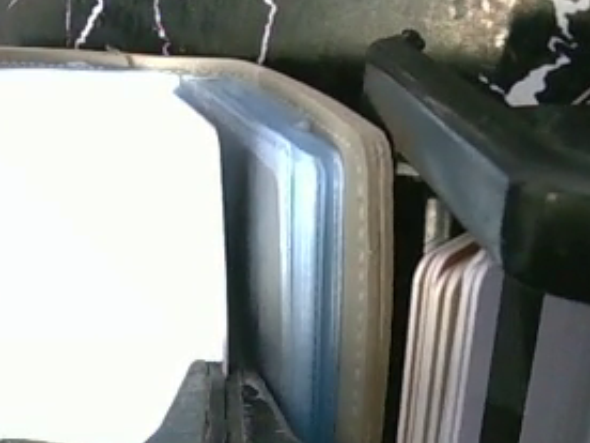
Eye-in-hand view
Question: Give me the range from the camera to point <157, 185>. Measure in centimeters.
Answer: 16.3 centimeters

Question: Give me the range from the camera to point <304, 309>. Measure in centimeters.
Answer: 13.6 centimeters

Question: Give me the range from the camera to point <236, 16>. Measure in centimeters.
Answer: 16.9 centimeters

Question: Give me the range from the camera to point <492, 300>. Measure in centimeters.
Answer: 10.0 centimeters

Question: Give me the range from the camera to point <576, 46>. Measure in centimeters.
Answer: 13.5 centimeters

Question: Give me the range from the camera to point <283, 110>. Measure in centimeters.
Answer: 14.6 centimeters

